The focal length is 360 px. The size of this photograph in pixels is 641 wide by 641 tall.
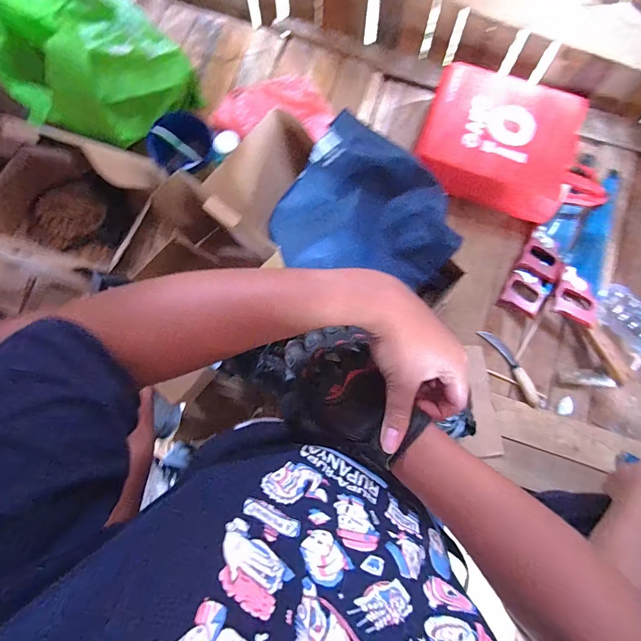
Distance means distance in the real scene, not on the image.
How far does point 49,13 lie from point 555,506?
149.3cm

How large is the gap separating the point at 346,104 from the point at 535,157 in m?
0.501

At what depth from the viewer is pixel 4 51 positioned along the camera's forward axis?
2.595 feet

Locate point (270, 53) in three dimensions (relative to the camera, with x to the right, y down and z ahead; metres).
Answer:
(-0.141, -0.750, 1.018)

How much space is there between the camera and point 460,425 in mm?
658

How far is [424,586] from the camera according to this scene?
0.289 metres

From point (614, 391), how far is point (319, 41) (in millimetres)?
1166

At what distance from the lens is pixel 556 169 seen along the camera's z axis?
87.5cm

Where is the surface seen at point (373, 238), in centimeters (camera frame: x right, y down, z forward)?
(11.2, -17.4, 77.3)

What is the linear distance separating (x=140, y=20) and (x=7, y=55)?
30.4cm

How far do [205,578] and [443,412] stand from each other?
0.246 metres

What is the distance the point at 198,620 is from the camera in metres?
0.180

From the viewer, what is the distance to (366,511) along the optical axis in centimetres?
31.5

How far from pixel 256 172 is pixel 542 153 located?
0.683 metres

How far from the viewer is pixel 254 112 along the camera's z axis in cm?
92.2

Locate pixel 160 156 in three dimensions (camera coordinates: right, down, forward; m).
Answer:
(-0.373, -0.383, 0.847)

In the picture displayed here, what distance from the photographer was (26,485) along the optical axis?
19.7 centimetres

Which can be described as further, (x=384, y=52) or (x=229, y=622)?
(x=384, y=52)

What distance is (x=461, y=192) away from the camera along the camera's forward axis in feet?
3.034

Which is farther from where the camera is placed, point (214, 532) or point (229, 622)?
point (214, 532)

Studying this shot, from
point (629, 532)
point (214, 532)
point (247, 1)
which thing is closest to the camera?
point (214, 532)

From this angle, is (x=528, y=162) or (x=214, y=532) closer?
(x=214, y=532)

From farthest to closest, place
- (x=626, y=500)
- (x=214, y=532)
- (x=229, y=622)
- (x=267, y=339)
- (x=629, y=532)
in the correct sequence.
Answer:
(x=626, y=500)
(x=629, y=532)
(x=267, y=339)
(x=214, y=532)
(x=229, y=622)
